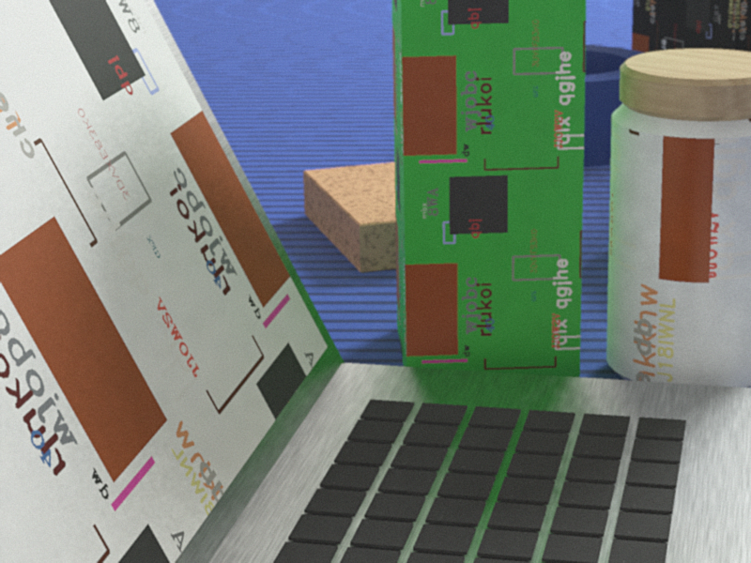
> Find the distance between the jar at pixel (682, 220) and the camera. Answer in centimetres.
63.5 cm, roughly.
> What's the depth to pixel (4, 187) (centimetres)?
Roughly 49.8 cm from the viewpoint.
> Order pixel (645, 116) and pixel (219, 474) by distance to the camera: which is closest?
Pixel (219, 474), by the look of it.
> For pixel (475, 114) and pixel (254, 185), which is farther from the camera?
pixel (254, 185)
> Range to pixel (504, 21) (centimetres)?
63.5 cm or so.
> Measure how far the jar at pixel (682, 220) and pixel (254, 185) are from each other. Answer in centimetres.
I'd say 37.4 cm.
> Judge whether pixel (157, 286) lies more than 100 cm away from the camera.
No.
